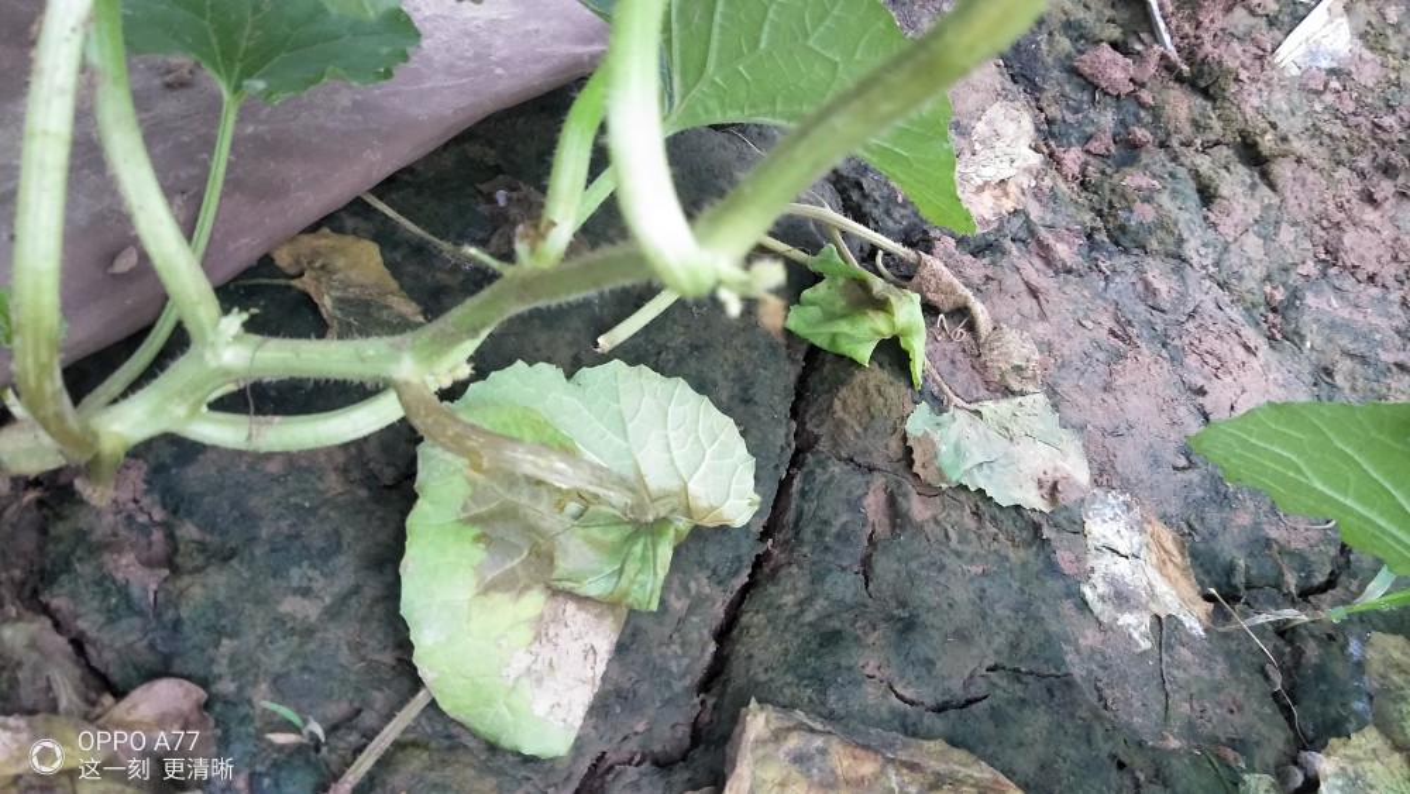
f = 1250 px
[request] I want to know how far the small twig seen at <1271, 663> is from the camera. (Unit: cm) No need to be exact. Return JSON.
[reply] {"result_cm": 37}
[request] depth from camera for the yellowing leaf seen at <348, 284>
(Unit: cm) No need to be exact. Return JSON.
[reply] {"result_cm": 32}
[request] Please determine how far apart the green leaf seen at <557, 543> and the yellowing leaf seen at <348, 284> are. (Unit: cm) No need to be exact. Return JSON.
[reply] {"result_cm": 9}
